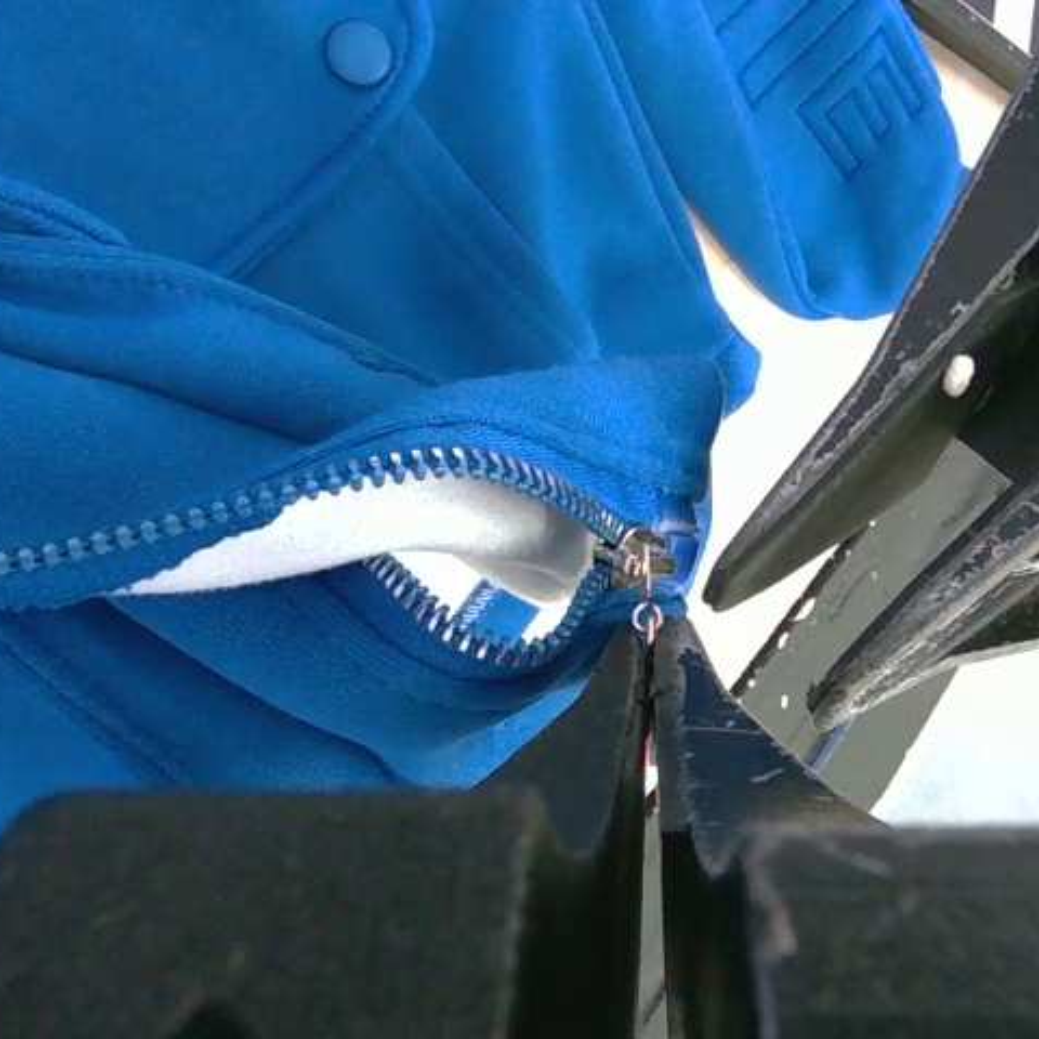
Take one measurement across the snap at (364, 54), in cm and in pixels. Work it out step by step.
Physical size: about 1.6 cm
Opposite edges: (323, 54), (392, 54)
Apparent size = 392 - 323 = 69 px
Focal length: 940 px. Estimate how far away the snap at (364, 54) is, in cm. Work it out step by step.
Depth = focal length * physical size / apparent size = 940 * 1.6 / 69 = 21.8 cm
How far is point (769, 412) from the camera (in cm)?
37.0
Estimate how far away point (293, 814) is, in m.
0.034
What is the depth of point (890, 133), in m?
0.361
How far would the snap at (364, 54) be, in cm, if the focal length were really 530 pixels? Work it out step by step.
Depth = focal length * physical size / apparent size = 530 * 1.6 / 69 = 12.3 cm
